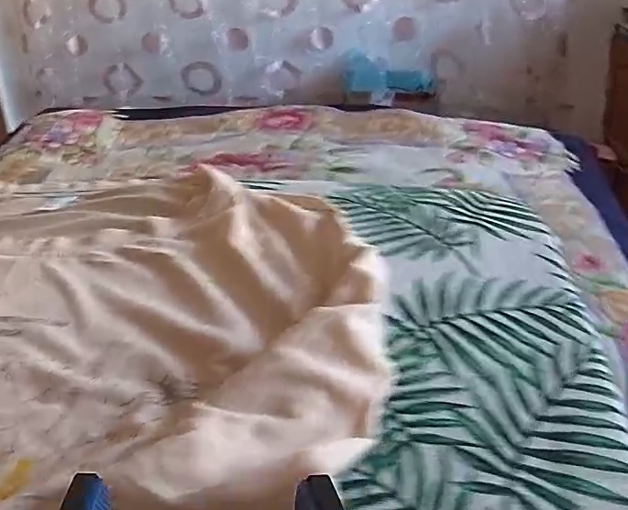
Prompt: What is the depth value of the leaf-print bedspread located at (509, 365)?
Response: about 28.5 centimetres

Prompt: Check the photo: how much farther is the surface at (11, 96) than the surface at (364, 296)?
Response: about 187.0 centimetres

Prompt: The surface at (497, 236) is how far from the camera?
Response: about 39.9 centimetres

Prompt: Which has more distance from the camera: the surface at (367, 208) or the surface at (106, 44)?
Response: the surface at (106, 44)

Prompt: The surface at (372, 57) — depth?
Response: about 201.7 centimetres

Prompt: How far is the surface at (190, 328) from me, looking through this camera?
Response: about 29.7 centimetres

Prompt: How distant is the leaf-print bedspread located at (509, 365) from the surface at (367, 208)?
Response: about 17.9 centimetres

